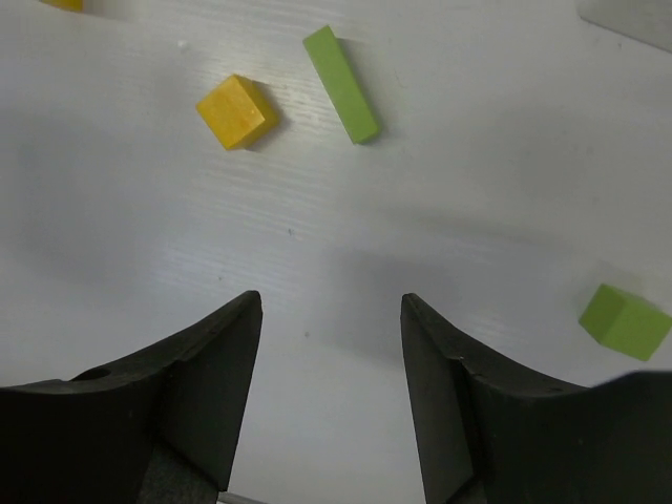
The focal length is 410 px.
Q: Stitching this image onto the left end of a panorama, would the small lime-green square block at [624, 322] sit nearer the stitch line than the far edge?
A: Yes
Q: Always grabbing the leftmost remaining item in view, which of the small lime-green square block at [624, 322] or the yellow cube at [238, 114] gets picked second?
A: The small lime-green square block
